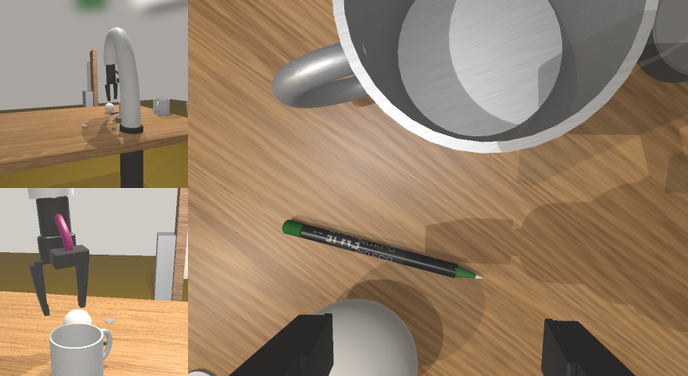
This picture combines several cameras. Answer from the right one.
[request] Tell me the distance between the camera and the spot at pixel (497, 97). (in cm) Round it.
[reply] 18 centimeters from the camera.
[request] Can you estimate how far the ball seen at (370, 340) is from the mug seen at (475, 65) (cm)? Round it.
[reply] Somewhere around 13 centimeters.
[request] From the spot at pixel (345, 316), how far is the pen seen at (376, 250) (cm)? Round it.
[reply] roughly 4 centimeters
[request] Please report the distance between the lens and the pen seen at (376, 250). (in cm) Round it.
[reply] It's 19 centimeters away.
